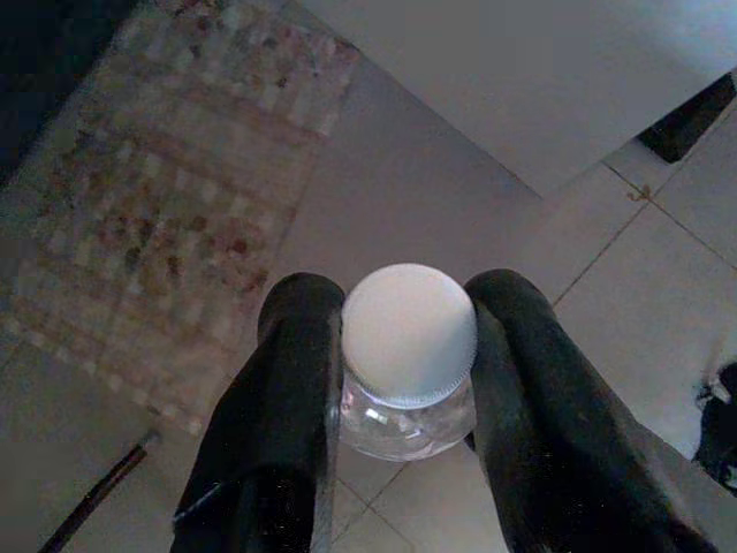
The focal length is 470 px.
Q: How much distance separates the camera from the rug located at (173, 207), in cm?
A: About 72 centimeters
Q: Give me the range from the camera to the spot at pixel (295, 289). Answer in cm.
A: About 9 centimeters
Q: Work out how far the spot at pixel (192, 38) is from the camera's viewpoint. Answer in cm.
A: About 71 centimeters
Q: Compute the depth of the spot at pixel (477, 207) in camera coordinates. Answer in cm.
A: About 64 centimeters
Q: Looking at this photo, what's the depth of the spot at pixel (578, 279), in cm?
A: About 62 centimeters
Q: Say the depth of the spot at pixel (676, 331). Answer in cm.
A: About 61 centimeters
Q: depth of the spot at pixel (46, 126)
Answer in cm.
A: About 75 centimeters
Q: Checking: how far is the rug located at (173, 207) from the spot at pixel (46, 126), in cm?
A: About 27 centimeters
